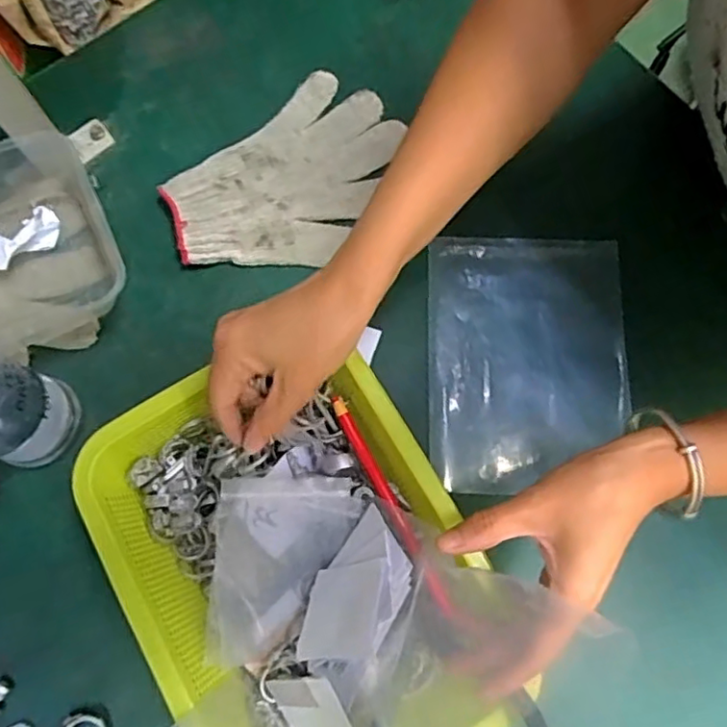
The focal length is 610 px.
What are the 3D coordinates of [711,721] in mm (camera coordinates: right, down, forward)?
(233, 240, 408)

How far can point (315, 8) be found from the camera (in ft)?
1.77

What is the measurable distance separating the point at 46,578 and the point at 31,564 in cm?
1.6

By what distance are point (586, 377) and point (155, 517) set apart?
321mm

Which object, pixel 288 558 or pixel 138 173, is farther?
pixel 138 173

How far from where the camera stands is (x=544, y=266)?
1.584ft

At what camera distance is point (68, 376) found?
1.520 feet

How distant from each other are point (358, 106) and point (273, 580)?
0.38 m

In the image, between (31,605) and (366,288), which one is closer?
(366,288)

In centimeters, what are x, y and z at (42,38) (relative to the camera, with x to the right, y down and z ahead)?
(-65.0, -65.8, 123.3)

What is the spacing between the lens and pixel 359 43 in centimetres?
53.3

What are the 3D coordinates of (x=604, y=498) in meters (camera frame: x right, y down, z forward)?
(0.120, 0.067, 0.302)

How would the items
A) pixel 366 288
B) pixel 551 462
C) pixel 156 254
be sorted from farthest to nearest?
1. pixel 156 254
2. pixel 551 462
3. pixel 366 288

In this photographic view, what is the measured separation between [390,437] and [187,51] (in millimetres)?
399

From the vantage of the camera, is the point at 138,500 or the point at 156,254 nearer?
the point at 138,500

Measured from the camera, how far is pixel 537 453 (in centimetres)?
44.4

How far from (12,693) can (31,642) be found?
32 mm

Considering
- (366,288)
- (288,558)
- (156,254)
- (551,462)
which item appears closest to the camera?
(366,288)

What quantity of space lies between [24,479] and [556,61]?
447 mm

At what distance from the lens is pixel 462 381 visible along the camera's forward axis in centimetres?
46.1

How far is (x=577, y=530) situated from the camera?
30.1 centimetres

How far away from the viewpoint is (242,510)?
14.62 inches

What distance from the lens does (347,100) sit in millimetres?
510
